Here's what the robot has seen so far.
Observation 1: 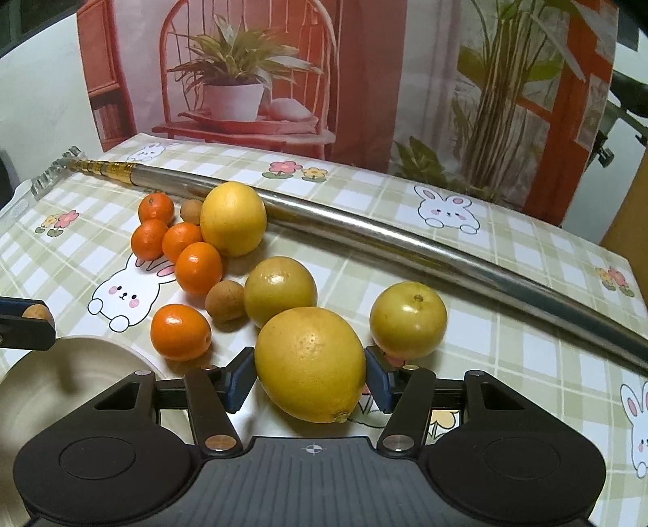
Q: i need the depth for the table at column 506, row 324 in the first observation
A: approx. 20.9 cm
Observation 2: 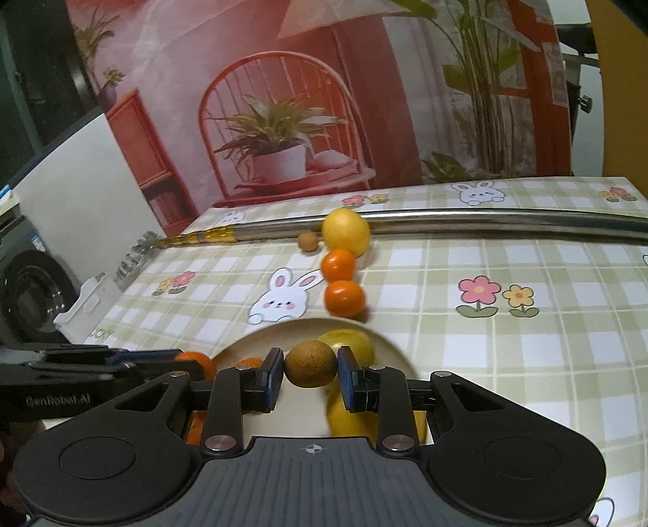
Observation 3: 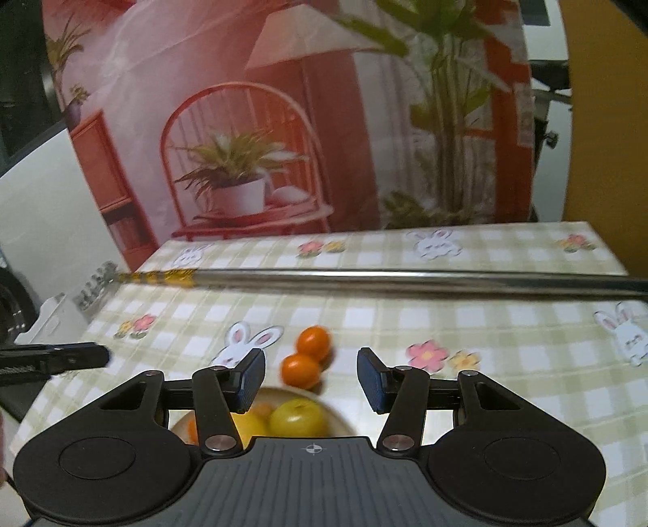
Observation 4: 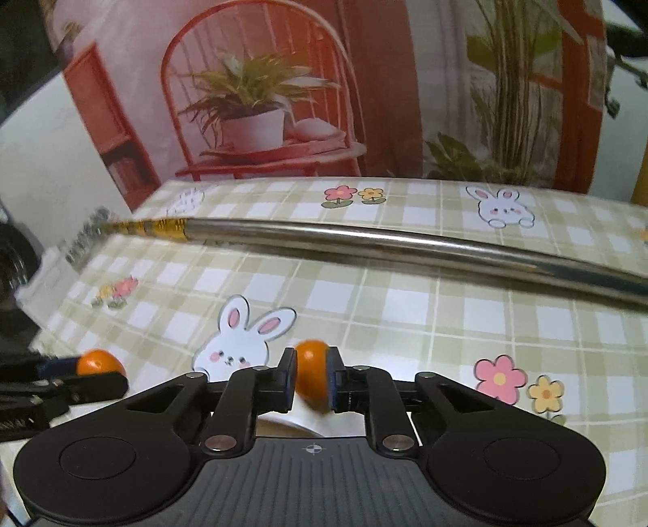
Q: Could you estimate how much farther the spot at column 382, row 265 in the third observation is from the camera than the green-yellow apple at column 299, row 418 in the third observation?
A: approx. 21.9 cm
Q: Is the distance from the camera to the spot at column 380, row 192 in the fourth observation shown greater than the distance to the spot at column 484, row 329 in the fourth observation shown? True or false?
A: true
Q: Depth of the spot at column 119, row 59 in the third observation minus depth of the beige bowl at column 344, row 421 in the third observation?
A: approx. 29.1 cm
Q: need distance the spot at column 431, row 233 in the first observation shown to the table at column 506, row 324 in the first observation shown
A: approx. 12.2 cm
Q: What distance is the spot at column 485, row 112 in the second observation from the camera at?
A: approx. 51.6 cm
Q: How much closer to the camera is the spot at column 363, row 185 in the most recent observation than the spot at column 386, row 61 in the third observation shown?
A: 9.6 cm
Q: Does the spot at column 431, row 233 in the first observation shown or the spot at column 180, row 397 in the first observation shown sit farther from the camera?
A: the spot at column 431, row 233 in the first observation shown
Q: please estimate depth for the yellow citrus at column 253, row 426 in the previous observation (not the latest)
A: approx. 22.0 cm
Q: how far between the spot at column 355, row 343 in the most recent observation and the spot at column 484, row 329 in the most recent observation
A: approx. 10.8 cm
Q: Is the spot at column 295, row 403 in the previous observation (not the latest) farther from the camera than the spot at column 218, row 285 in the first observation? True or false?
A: true
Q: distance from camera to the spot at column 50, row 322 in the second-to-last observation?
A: approx. 94.2 cm
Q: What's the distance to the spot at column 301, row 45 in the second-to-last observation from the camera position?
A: approx. 50.0 cm
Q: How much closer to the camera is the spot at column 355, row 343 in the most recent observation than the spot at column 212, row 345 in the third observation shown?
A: 14.7 cm
